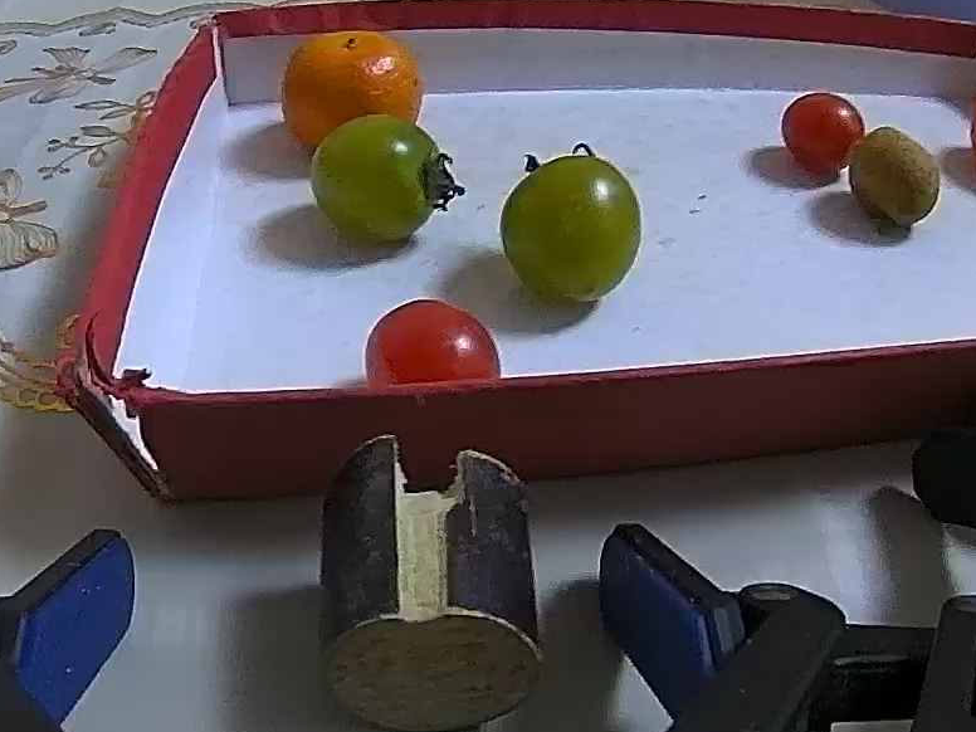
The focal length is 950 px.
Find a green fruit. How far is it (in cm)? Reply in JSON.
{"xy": [891, 172], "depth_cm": 24.2}
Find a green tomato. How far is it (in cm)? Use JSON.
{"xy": [569, 218], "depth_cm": 21.3}
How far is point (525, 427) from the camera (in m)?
0.17
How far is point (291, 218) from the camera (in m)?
0.26
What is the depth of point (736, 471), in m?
0.18
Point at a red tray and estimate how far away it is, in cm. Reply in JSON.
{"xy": [765, 326], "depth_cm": 21.9}
